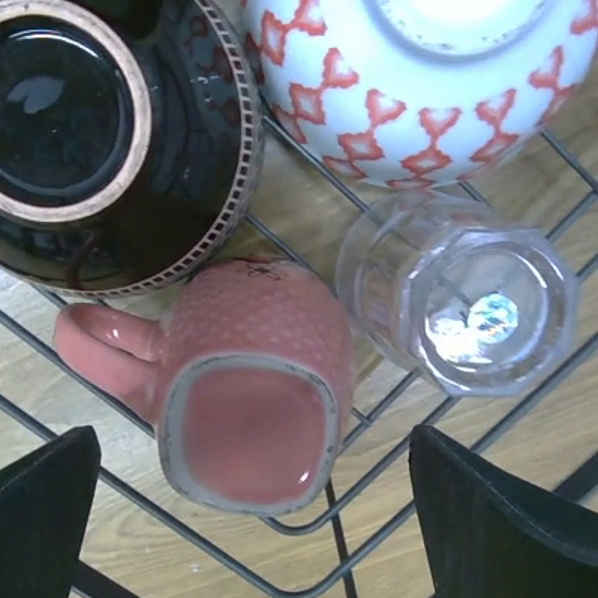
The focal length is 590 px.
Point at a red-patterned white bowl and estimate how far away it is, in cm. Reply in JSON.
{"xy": [436, 77], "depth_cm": 15.5}
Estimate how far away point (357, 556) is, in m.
0.195
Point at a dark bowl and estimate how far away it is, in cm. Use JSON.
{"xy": [78, 135], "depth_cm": 14.8}
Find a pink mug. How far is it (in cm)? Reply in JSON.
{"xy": [243, 409], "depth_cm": 14.1}
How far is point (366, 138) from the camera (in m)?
0.175
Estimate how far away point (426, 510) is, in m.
0.135
